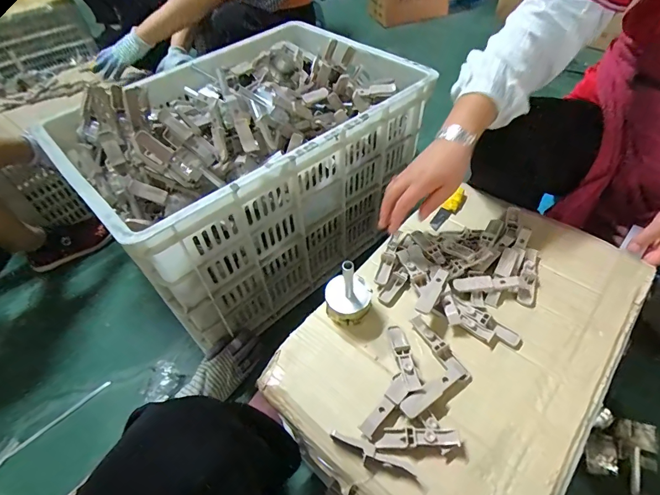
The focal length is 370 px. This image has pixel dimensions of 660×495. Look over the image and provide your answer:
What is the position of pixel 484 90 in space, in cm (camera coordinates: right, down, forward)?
(21.4, -21.7, 51.3)

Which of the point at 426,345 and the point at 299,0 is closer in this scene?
the point at 426,345

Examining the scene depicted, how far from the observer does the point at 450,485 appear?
1.275 ft

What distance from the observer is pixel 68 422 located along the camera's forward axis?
736 millimetres

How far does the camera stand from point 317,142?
629 mm

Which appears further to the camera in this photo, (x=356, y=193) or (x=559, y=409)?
(x=356, y=193)

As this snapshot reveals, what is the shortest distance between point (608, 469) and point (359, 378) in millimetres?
458

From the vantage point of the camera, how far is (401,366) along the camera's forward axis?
460 mm

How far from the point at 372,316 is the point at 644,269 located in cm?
41.1

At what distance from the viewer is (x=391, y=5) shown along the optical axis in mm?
2020

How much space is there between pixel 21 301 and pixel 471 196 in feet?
3.50

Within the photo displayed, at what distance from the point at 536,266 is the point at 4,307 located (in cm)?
114.1

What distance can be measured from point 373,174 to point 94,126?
1.801ft

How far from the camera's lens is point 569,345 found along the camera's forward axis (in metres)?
0.48

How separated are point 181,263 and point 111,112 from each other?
32.0 centimetres

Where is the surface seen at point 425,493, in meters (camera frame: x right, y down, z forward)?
(0.099, 0.256, 0.385)

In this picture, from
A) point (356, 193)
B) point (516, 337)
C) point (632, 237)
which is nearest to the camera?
point (516, 337)

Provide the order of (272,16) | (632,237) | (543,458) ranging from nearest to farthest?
(543,458), (632,237), (272,16)

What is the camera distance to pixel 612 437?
2.022 feet

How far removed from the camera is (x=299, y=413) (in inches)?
17.55

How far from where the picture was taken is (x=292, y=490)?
2.047 feet

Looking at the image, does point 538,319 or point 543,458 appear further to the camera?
point 538,319

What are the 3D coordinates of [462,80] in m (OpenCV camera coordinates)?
(0.191, -0.241, 0.535)
